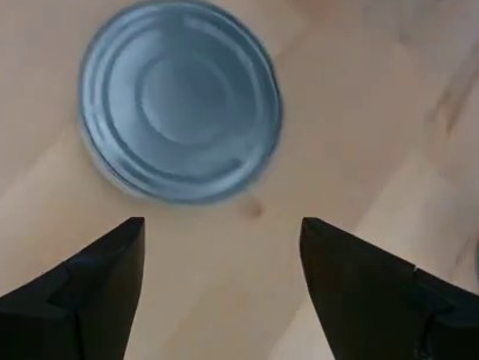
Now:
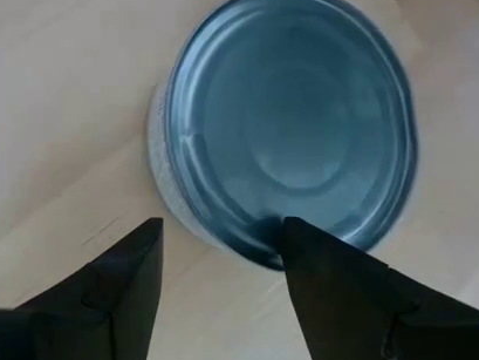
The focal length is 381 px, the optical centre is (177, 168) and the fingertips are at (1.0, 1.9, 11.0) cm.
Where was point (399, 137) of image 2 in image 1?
[268, 102]
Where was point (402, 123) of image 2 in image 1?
[271, 92]
